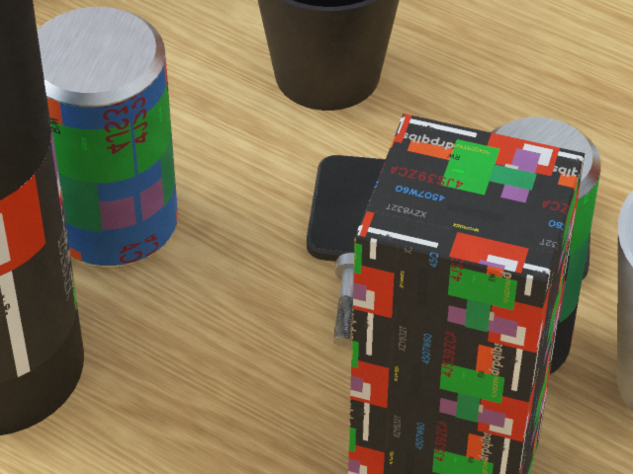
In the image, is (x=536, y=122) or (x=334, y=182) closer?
(x=536, y=122)

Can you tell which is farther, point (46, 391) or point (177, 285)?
point (177, 285)

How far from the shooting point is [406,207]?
0.72m

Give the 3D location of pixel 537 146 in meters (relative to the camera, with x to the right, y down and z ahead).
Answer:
(0.086, -0.035, 0.739)

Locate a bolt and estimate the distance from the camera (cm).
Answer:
(344, 299), 92.5 cm

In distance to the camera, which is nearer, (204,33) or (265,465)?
(265,465)

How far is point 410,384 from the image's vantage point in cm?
76.6

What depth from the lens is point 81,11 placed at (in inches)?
35.29

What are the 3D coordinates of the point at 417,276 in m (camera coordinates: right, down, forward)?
(0.038, 0.015, 0.714)

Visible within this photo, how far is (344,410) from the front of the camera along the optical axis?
0.90 meters

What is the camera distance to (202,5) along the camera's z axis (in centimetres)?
108.0

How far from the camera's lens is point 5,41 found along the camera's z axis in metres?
0.72

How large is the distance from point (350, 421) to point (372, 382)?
3.2 cm

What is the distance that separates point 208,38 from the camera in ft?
3.48

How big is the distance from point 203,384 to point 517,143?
237 millimetres

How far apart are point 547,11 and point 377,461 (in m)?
0.36

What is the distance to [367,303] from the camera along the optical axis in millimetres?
736

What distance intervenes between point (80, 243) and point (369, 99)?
0.19 metres
